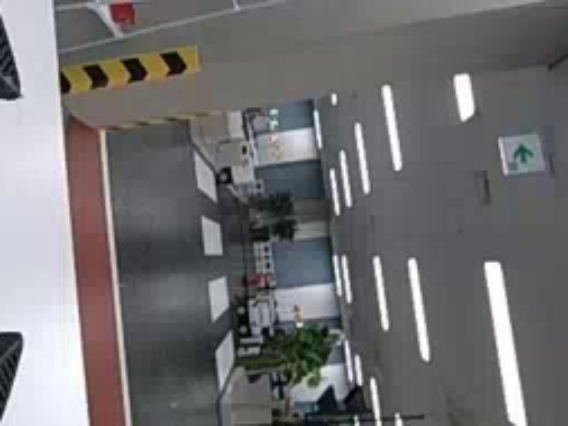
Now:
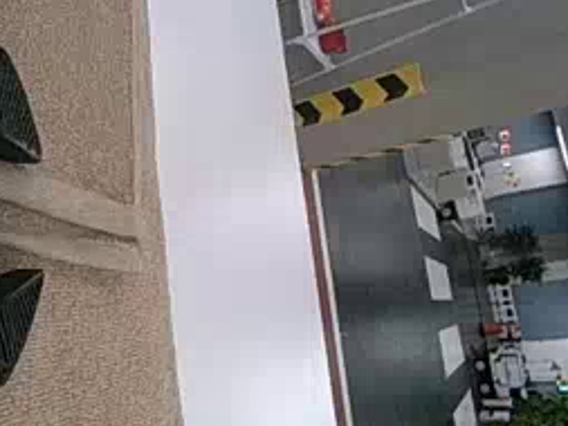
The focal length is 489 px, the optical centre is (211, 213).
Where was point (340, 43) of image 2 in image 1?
[129, 15]
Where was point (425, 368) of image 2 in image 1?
[195, 313]
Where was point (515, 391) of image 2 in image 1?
[265, 330]
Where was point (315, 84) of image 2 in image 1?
[105, 49]
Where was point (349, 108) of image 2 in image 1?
[135, 77]
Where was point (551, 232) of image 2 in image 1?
[303, 198]
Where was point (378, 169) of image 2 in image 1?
[164, 134]
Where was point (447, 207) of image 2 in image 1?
[224, 172]
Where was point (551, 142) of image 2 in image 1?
[309, 123]
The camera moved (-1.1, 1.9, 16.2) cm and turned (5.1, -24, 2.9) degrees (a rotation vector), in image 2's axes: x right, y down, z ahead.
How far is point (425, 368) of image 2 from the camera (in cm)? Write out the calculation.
Same point in image 1: (195, 313)
Lens distortion: small
Corrected for the turn = (195, 313) rotated by (-5.1, 24, -2.9) degrees = (419, 365)
Disparity in x = 419 - 425 = -6 px, too small to triangulate
Depth by eye: about 495.6 cm
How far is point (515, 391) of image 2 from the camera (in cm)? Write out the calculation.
Same point in image 1: (265, 330)
Lens distortion: small
Corrected for the turn = (265, 330) rotated by (-5.1, 24, -2.9) degrees = (511, 391)
Disparity in x = 511 - 515 = -4 px, too small to triangulate
Depth by eye: about 789.4 cm
